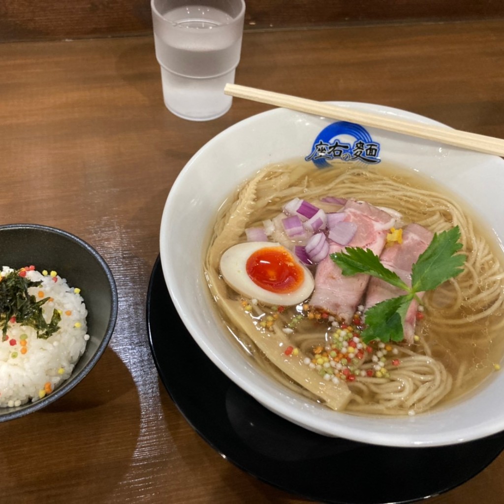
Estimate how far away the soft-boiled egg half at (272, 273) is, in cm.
31.4
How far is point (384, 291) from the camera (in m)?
0.325
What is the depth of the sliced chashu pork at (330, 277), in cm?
31.5
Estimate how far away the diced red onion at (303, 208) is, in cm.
34.7
